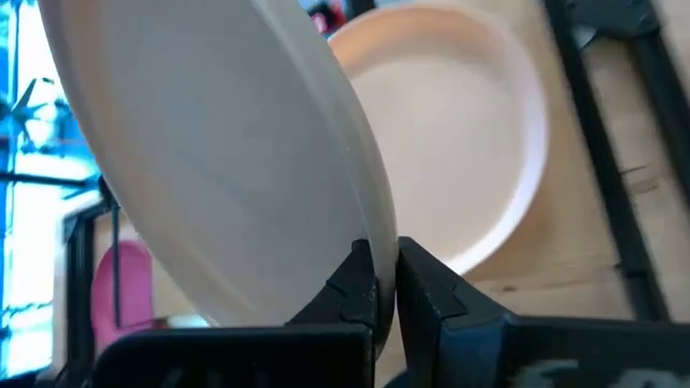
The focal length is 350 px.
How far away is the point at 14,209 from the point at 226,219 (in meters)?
3.457

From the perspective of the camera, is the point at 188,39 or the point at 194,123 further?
the point at 194,123

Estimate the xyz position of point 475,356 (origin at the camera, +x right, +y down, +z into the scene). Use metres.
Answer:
(0.017, 0.023, 0.049)

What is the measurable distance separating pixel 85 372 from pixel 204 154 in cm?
75.7

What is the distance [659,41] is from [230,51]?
0.349 meters

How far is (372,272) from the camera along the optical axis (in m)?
0.081

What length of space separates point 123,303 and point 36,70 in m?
3.618

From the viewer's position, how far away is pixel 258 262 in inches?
6.36

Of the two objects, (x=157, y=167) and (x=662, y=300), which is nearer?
(x=157, y=167)

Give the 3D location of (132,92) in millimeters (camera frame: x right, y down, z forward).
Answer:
(-103, -48, 163)

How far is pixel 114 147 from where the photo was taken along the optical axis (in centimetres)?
17.6

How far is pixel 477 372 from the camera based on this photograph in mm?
49

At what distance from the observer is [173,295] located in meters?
0.550

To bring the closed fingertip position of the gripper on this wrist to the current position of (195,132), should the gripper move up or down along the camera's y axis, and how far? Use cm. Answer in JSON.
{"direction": "up", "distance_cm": 4.6}

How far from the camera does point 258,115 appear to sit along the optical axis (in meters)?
0.126

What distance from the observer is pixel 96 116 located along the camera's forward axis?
6.70 inches

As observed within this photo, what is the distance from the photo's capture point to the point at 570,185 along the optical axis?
31.7 centimetres

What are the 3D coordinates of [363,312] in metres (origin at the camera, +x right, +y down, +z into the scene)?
(0.002, 0.021, 0.062)

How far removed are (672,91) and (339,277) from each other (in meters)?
0.346

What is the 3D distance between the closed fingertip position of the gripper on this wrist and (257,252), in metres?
0.074

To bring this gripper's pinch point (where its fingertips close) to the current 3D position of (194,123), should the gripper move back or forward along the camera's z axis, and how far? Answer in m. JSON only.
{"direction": "forward", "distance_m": 0.042}

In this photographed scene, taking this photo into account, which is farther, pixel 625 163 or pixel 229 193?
pixel 625 163

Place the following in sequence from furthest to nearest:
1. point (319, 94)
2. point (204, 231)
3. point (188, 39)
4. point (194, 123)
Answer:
1. point (204, 231)
2. point (194, 123)
3. point (188, 39)
4. point (319, 94)

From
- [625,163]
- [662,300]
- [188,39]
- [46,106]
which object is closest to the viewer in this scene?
[188,39]

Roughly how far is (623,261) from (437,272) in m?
0.293

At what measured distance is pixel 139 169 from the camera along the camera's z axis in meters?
0.179

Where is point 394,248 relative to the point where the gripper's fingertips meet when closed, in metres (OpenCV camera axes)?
(0.000, -0.005, -0.021)
